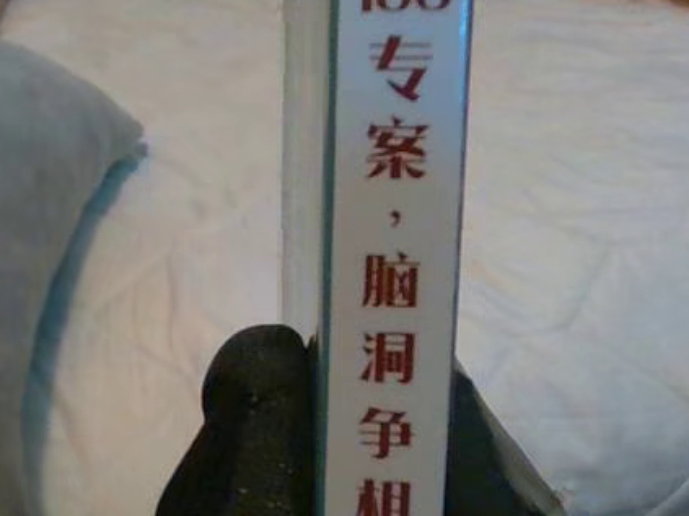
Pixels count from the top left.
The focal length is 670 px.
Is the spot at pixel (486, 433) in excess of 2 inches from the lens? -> Yes
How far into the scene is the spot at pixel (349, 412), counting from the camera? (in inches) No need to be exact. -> Roughly 2 inches from the viewpoint.
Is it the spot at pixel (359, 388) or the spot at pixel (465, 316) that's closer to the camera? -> the spot at pixel (359, 388)
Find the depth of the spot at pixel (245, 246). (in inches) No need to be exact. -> Around 18 inches.
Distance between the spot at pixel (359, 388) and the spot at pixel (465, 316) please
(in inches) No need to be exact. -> It's about 14 inches.
